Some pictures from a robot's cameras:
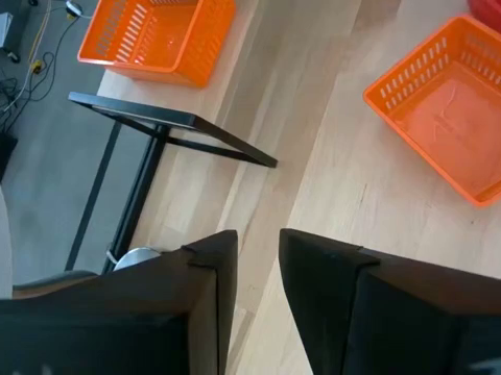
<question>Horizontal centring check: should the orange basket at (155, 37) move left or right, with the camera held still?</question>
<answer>Right</answer>
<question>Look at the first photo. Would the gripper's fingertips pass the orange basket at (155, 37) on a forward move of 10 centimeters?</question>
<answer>No</answer>
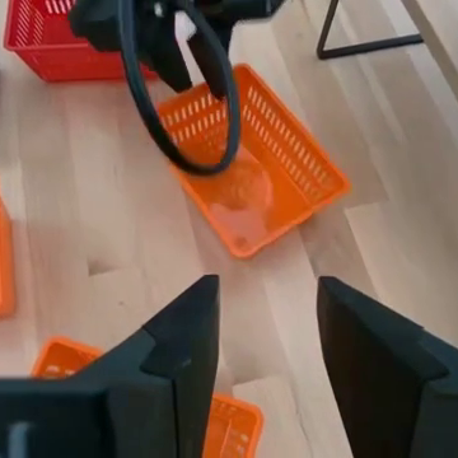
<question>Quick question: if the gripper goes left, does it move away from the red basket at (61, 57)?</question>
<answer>No</answer>
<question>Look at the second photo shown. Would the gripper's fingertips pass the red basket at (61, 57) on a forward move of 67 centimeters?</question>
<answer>Yes</answer>
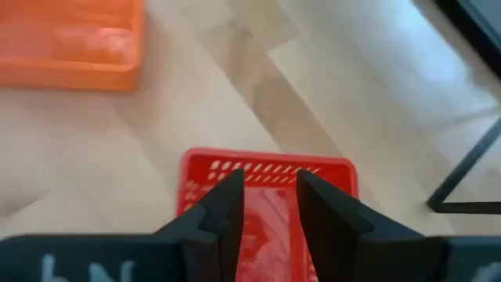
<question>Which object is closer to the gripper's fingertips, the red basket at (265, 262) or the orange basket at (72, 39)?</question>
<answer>The red basket</answer>
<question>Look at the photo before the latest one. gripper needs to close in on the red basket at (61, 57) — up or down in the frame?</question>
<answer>Up</answer>
